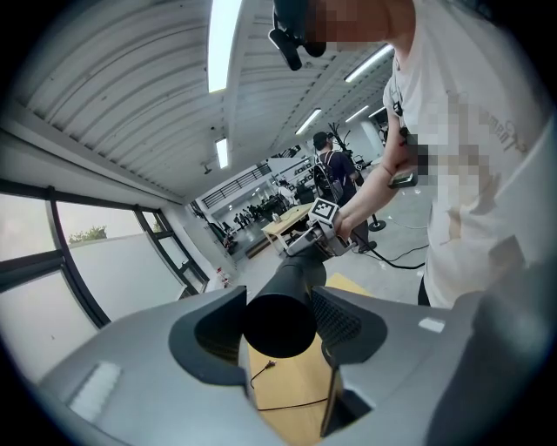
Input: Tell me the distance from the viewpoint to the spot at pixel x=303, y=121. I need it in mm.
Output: 3263
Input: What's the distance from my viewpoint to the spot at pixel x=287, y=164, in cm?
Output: 436.0
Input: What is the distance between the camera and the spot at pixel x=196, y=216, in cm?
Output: 304.0
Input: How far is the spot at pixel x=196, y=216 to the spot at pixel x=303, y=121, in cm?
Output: 400.8
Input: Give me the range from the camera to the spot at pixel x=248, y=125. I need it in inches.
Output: 93.5
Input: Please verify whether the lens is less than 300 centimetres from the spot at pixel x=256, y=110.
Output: yes
